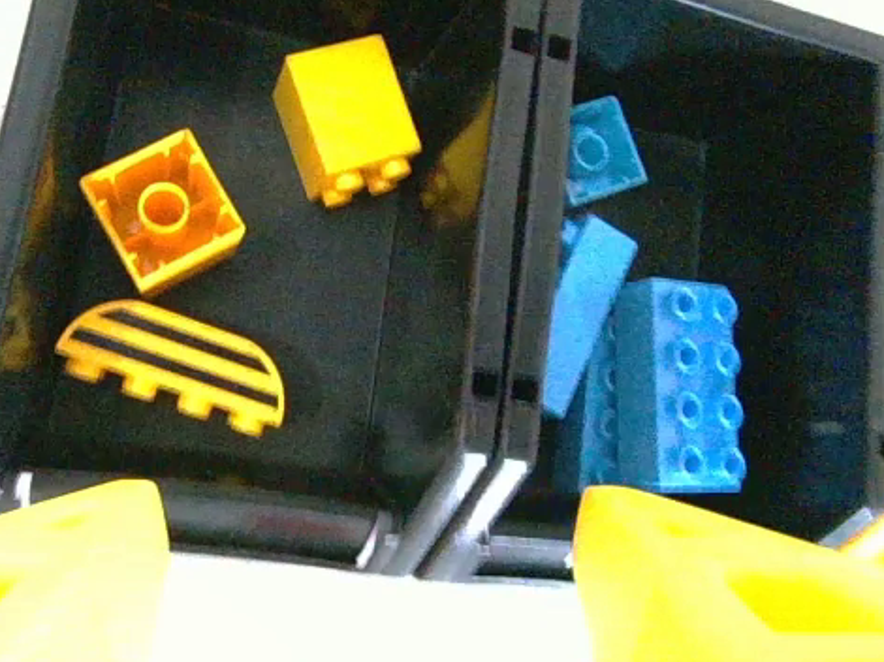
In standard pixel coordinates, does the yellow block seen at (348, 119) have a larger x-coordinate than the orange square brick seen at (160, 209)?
Yes.

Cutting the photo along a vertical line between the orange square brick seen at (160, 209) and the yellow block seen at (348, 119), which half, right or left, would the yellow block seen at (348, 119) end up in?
Right.

